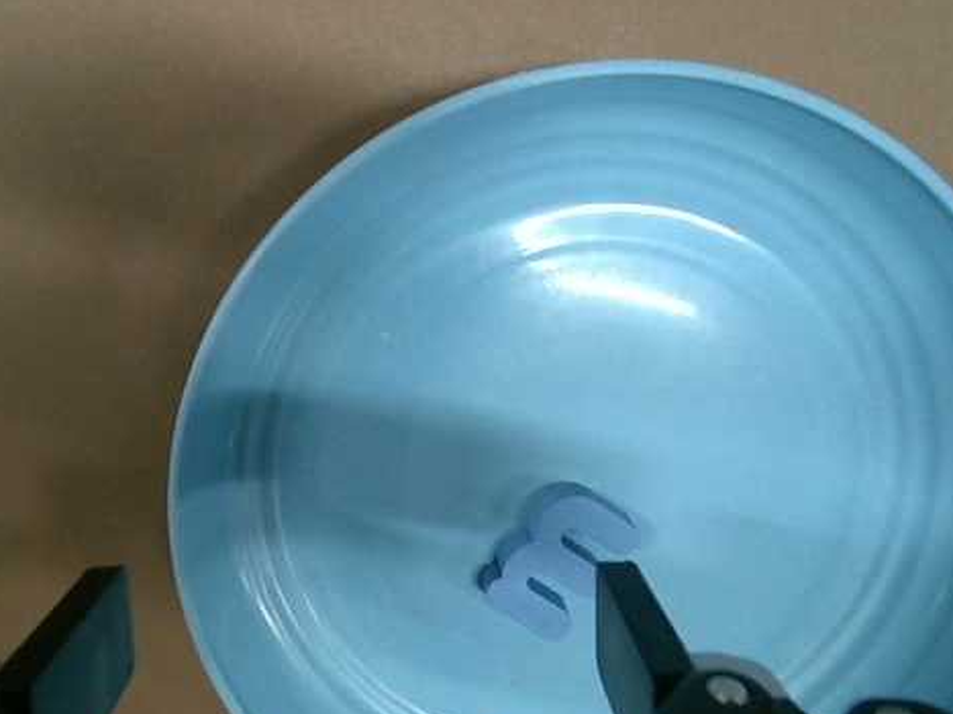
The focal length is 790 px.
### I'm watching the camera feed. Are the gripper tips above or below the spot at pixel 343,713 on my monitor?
The gripper tips appear above the spot at pixel 343,713 in the picture.

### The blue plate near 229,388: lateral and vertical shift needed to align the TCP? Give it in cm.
About 3.0 centimetres left and 3.6 centimetres up.

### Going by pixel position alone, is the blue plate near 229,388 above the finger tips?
Yes.

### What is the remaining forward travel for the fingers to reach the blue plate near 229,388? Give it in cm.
The blue plate near 229,388 is 1.4 centimetres ahead.

